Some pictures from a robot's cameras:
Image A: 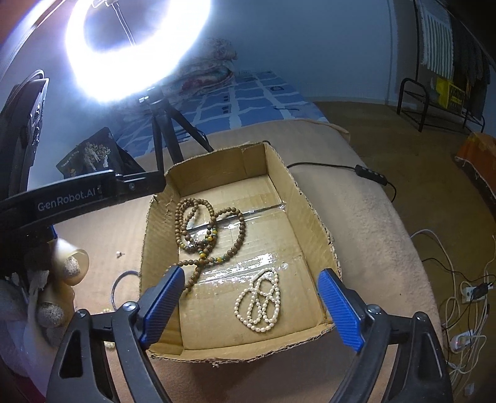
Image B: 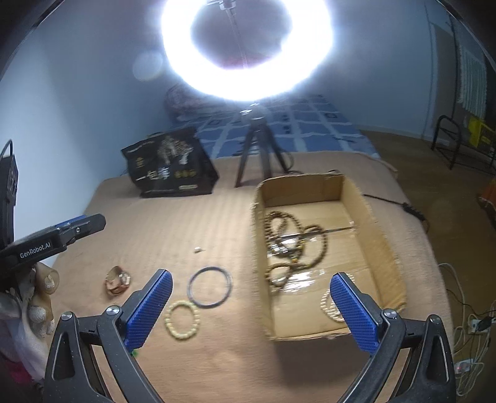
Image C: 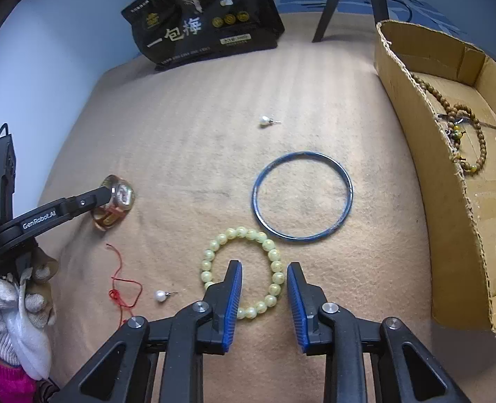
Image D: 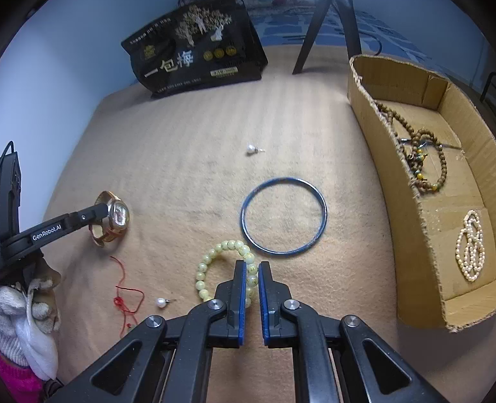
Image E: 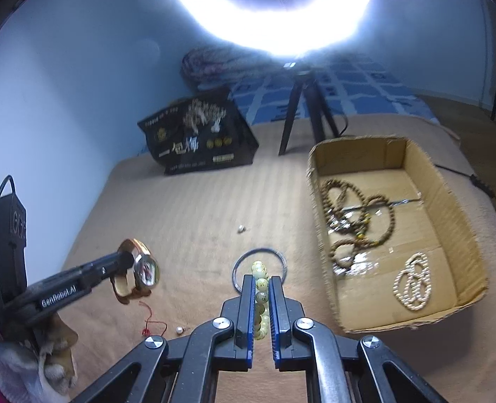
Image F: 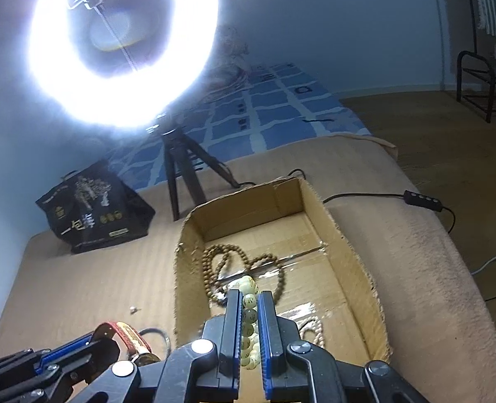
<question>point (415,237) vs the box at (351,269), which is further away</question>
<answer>point (415,237)</answer>
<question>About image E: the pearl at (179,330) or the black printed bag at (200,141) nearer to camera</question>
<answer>the pearl</answer>
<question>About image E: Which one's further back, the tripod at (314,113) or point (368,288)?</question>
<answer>the tripod at (314,113)</answer>
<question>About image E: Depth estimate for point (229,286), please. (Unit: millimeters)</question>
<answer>about 264 mm</answer>
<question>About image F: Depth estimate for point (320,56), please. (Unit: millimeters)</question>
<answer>about 1376 mm</answer>
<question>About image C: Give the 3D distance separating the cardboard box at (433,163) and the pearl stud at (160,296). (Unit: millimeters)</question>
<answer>about 207 mm</answer>
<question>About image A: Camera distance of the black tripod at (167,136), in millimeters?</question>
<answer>about 272 mm</answer>
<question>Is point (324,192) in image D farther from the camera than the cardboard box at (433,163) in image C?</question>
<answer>yes</answer>
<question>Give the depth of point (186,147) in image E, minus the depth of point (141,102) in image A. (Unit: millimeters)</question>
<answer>226 mm</answer>
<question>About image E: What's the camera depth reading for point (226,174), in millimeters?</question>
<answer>about 432 mm</answer>
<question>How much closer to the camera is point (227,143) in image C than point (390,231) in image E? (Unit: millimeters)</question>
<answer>46 mm</answer>
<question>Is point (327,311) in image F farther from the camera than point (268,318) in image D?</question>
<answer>yes</answer>
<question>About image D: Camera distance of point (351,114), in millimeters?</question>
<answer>about 195 mm</answer>
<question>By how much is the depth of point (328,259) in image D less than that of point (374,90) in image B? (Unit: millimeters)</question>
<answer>962 mm</answer>
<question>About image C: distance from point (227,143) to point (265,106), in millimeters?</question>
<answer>about 53 mm</answer>
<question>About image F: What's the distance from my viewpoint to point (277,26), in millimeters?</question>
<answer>about 1258 mm</answer>
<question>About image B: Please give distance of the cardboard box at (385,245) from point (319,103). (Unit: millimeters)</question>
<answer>about 1085 mm</answer>
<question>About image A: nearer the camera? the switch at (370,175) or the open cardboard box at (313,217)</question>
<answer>the open cardboard box</answer>
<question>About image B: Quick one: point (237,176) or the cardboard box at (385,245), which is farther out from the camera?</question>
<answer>point (237,176)</answer>
